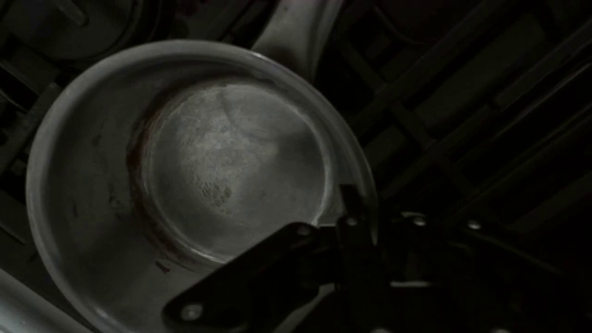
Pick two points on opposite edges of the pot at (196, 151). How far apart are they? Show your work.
Physical size ≈ 14.1 cm
Edge pixels: (31, 227), (347, 126)
Apparent size = sqrt((347 - 31)^2 + (227 - 126)^2) = 332 px
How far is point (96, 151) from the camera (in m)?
0.167
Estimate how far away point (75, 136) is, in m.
0.148
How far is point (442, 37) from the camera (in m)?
0.200
